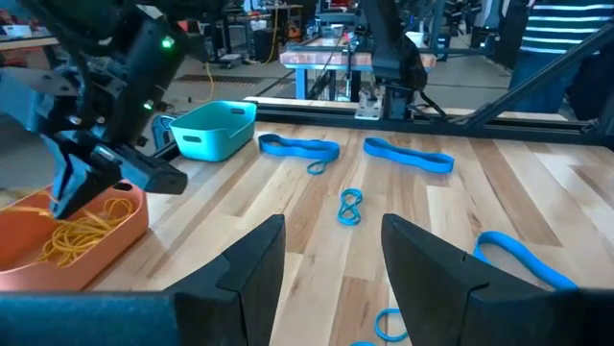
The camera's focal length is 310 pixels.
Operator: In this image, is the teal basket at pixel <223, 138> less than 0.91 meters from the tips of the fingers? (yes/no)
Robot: yes
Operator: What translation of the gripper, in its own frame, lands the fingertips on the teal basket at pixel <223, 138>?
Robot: 14.7 centimeters left / 5.7 centimeters down / 38.3 centimeters forward
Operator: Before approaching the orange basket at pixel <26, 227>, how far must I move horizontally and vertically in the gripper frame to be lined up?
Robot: 29.8 centimeters left / 10.1 centimeters down
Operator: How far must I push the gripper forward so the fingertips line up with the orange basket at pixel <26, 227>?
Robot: 17.8 centimeters
